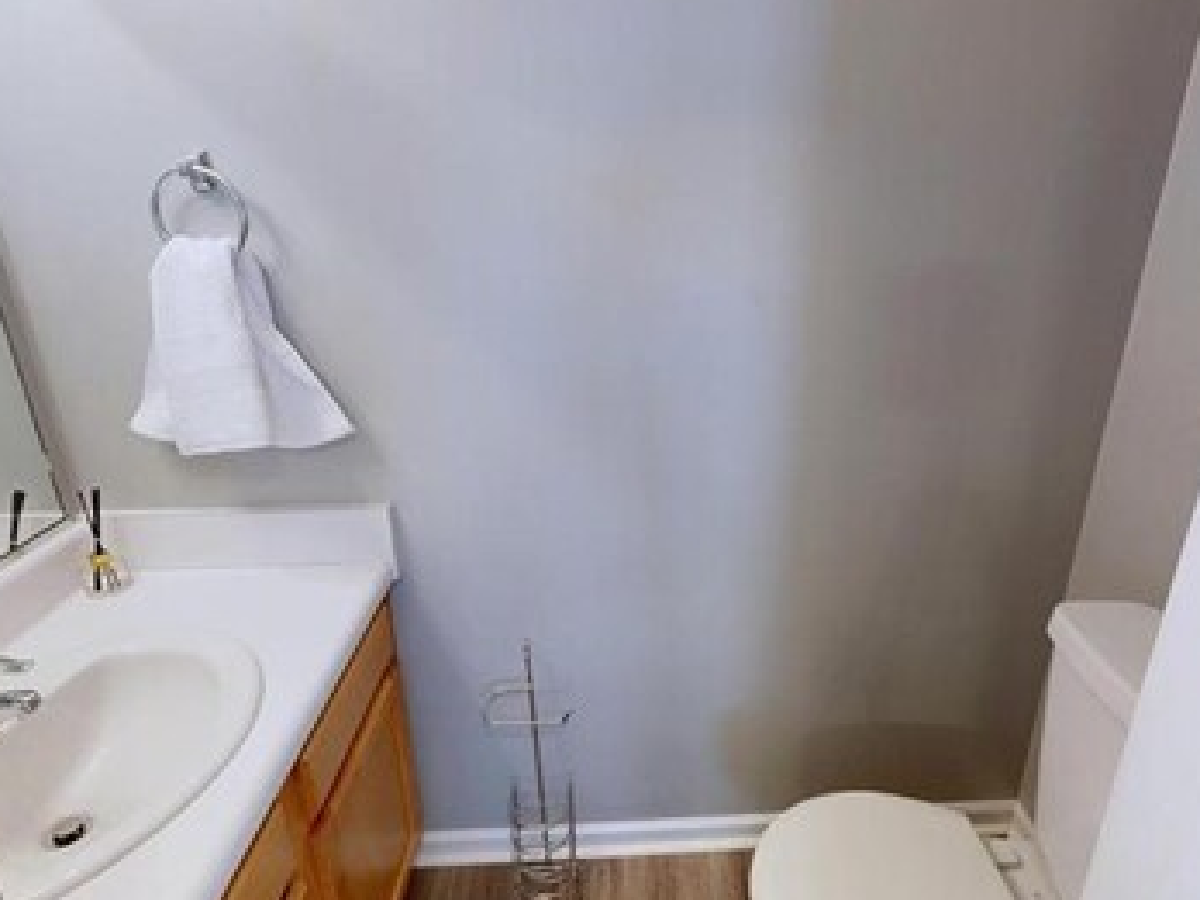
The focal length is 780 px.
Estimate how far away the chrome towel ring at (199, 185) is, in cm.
123.7
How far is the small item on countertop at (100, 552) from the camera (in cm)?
135.2
